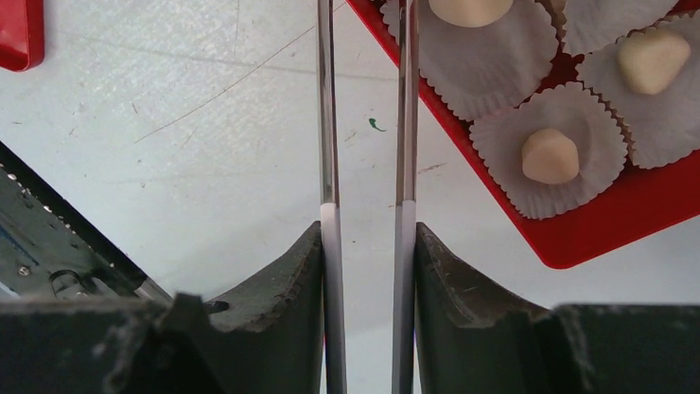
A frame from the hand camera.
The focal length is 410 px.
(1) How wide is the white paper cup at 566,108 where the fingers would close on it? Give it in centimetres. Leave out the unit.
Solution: 7.0
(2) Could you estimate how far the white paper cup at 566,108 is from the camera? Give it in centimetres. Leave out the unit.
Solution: 21.6
